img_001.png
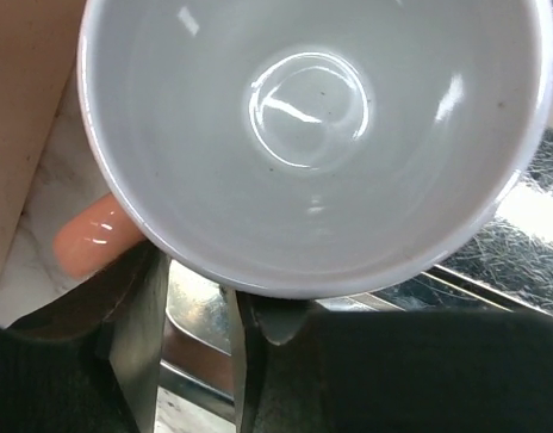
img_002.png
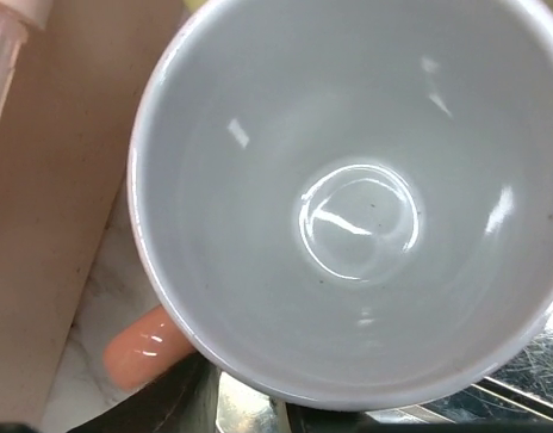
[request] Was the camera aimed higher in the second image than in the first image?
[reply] Yes.
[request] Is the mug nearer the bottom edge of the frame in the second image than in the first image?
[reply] Yes.
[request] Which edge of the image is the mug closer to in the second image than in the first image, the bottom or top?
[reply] Bottom.
